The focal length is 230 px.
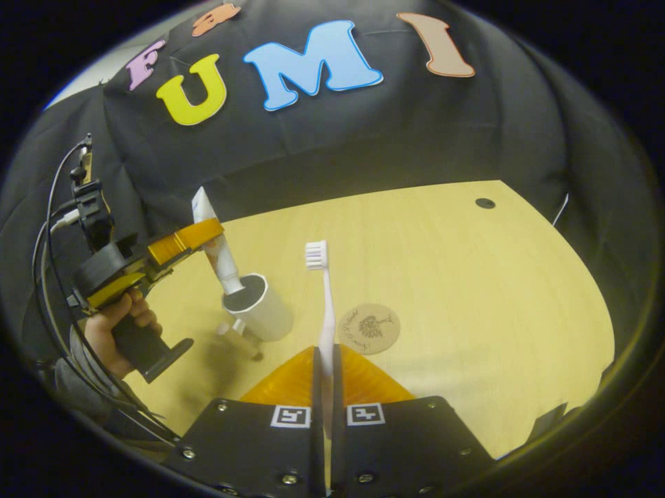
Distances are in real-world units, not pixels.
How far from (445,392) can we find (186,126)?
0.98 meters

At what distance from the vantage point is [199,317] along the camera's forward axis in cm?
37.7

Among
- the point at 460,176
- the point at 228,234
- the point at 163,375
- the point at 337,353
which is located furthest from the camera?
the point at 228,234

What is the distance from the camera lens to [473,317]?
0.26 meters

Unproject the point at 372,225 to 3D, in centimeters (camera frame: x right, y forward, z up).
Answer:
(9.3, 50.9, 6.3)

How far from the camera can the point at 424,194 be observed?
0.58 m

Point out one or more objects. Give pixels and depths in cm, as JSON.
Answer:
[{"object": "toothbrush", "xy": [329, 326], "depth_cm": 14.3}, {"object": "desk", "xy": [470, 290], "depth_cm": 29.5}, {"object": "coaster", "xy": [370, 328], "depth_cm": 28.5}, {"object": "toothpaste", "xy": [216, 244], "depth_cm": 22.7}, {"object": "cup", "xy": [259, 312], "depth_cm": 25.3}]

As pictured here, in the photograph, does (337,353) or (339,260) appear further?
(339,260)

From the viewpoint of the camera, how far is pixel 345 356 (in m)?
0.12

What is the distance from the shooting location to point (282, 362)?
26.8 cm

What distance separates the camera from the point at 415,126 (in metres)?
0.48

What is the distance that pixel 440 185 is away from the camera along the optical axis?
1.942 feet

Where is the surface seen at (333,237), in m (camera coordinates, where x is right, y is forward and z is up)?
(0.003, 0.507, 0.030)

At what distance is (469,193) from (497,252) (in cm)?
28.1

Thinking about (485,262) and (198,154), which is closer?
(485,262)

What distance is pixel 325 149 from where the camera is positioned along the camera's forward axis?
1.870ft

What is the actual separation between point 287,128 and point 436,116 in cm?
41.3

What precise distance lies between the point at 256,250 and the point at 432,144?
0.58 meters
